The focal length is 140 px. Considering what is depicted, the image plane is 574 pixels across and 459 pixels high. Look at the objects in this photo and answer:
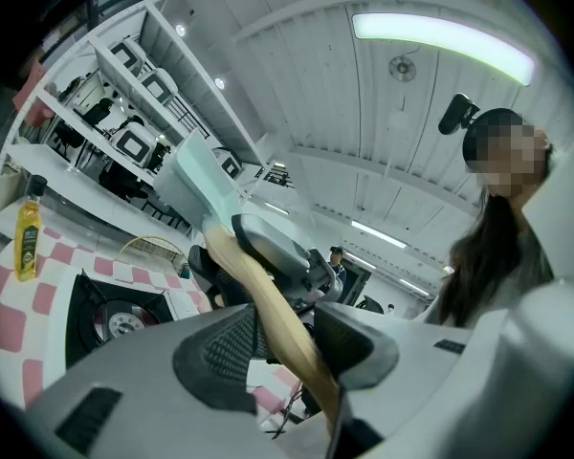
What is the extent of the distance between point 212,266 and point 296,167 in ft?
10.356

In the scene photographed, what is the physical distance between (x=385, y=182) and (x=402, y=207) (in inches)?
24.97

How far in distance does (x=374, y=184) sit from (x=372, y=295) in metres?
4.542

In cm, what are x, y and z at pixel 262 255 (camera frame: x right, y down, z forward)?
(-1.8, 1.9, 10.3)

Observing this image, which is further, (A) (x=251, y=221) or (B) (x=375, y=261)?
(B) (x=375, y=261)

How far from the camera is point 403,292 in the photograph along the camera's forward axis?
14.282ft

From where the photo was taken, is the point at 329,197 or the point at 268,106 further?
the point at 329,197

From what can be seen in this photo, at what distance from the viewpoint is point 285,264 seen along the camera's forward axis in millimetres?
114

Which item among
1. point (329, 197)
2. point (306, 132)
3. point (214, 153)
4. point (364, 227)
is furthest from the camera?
point (329, 197)

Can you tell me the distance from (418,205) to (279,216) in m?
4.348

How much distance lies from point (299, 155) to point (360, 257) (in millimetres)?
4053

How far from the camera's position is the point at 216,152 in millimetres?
1267

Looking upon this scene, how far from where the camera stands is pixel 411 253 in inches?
115.34

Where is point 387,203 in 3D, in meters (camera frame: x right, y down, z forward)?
(1.881, -0.501, 2.365)

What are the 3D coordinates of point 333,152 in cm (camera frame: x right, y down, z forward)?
(76.9, -128.5, 218.8)

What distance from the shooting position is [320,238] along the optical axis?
4.873 metres

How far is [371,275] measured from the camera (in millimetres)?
5010

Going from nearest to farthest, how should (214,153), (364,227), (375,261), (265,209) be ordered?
(214,153) → (364,227) → (375,261) → (265,209)

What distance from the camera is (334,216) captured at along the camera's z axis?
3862 mm

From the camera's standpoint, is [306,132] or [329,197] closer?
[306,132]

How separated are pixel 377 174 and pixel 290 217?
384.2 centimetres

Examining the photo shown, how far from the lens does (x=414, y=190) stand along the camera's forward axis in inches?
62.28

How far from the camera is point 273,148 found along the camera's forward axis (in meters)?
2.229
